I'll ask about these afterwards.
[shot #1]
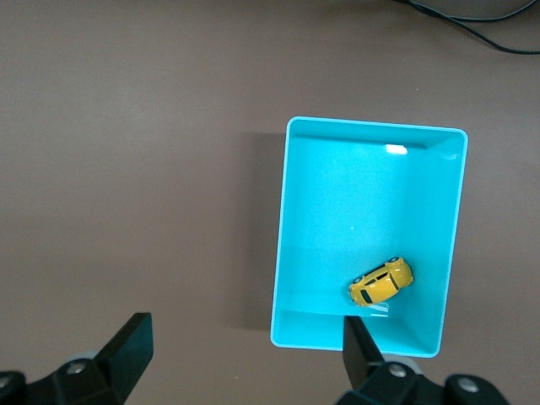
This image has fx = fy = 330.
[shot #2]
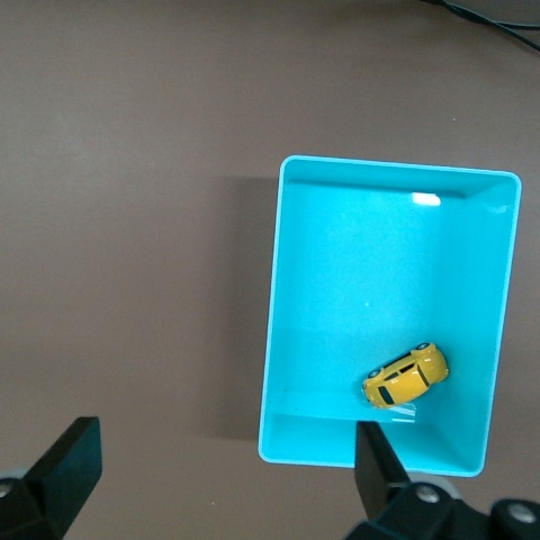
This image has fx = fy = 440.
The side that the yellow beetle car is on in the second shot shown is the right.
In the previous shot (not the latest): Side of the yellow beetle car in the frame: right.
